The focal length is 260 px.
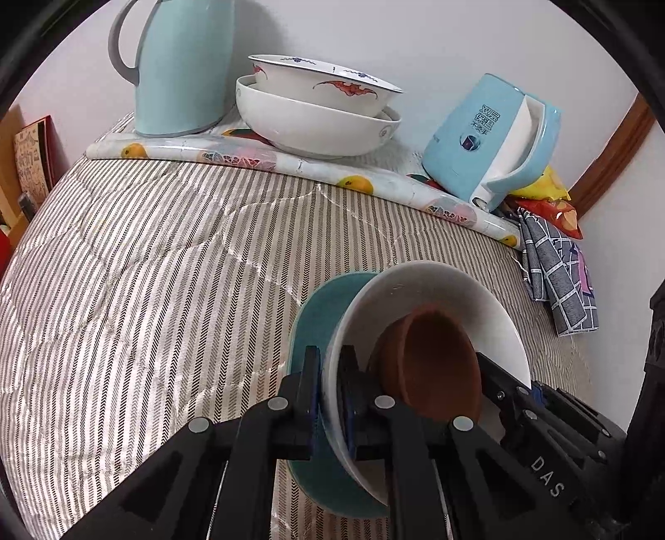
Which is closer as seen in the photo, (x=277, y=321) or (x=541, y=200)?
(x=277, y=321)

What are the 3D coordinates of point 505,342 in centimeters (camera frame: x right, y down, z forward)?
(10.6, 3.2, 12.5)

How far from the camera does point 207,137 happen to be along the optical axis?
0.737 feet

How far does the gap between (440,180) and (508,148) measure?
115 mm

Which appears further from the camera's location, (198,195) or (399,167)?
(399,167)

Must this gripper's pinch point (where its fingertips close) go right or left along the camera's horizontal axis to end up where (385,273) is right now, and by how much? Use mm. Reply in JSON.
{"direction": "right", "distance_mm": 25}

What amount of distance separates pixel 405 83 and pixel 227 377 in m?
0.447

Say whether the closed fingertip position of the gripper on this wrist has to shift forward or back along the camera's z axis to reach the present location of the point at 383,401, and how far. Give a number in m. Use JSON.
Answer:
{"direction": "back", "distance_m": 0.052}

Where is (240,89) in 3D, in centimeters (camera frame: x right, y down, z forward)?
(-8.5, -19.3, 18.1)

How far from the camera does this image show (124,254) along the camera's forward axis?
152 millimetres

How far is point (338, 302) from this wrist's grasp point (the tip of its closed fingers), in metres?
0.031

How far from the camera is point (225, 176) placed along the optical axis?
0.720 ft

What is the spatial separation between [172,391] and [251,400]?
1.97 inches

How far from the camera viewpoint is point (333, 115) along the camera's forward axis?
0.594 feet

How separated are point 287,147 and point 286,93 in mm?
57

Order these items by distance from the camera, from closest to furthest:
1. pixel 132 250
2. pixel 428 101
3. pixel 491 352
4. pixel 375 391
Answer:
1. pixel 375 391
2. pixel 491 352
3. pixel 132 250
4. pixel 428 101

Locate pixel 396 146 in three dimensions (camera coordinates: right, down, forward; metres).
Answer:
(0.112, -0.237, 0.367)

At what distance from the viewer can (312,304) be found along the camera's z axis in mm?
137

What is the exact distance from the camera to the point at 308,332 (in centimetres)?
13.1

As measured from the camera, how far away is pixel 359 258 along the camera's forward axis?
216 millimetres

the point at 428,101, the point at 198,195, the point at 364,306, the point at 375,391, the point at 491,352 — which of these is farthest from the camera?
the point at 428,101

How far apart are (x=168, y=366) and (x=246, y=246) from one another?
106mm

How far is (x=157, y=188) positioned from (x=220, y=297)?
0.448 feet

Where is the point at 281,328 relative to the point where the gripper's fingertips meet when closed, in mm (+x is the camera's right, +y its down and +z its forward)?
(-31, -8, 35)

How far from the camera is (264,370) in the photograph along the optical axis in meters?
0.149

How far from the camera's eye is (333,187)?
0.829 feet

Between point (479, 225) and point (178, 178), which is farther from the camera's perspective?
point (479, 225)
